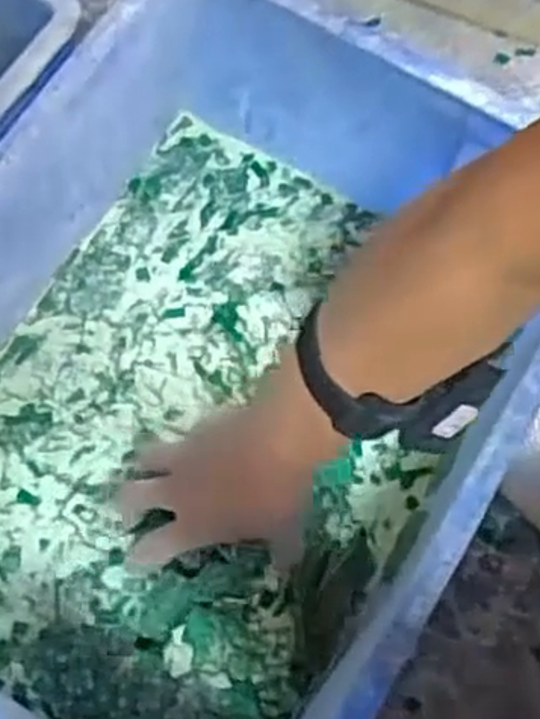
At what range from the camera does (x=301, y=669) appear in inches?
24.33

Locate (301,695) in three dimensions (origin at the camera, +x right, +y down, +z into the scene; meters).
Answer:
(0.019, 0.208, 0.605)

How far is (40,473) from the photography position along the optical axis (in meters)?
0.671

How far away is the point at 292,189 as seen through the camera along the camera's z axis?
0.767m

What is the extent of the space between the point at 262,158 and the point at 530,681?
0.425 m

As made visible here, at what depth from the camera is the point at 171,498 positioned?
1.985 ft

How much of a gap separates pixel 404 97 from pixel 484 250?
294mm

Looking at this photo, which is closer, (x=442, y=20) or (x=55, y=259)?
(x=55, y=259)

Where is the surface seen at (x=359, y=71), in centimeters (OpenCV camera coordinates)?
(5.6, -18.5, 64.9)

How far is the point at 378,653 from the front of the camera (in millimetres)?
492

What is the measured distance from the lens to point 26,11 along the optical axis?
2.149 ft

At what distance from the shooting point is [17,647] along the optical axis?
2.056ft

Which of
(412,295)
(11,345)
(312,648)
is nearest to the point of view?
(412,295)

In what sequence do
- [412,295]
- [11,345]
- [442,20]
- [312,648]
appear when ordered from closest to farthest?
[412,295]
[312,648]
[11,345]
[442,20]

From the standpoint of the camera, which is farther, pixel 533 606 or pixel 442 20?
pixel 442 20

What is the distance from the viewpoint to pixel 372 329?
0.431m

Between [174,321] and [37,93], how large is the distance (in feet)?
0.632

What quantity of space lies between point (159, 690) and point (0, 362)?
257mm

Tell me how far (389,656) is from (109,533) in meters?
0.237

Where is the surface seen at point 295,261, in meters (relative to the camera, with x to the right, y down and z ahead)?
(0.018, -0.072, 0.736)

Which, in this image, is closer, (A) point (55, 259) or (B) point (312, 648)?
(B) point (312, 648)

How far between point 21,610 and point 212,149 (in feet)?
1.236

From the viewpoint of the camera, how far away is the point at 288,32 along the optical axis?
0.657m
